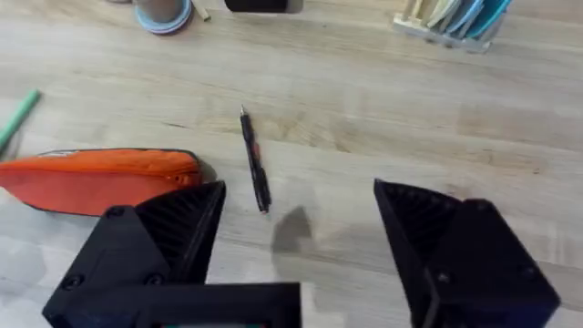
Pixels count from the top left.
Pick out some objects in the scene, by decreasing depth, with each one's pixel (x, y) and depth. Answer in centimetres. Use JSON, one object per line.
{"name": "green marker", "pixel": [33, 97], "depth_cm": 46.6}
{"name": "small wooden stick", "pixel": [492, 32], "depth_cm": 43.5}
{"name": "black pen", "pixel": [260, 185], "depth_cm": 41.0}
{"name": "dish rack", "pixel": [470, 25], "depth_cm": 40.5}
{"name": "orange pencil case", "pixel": [88, 181], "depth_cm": 35.6}

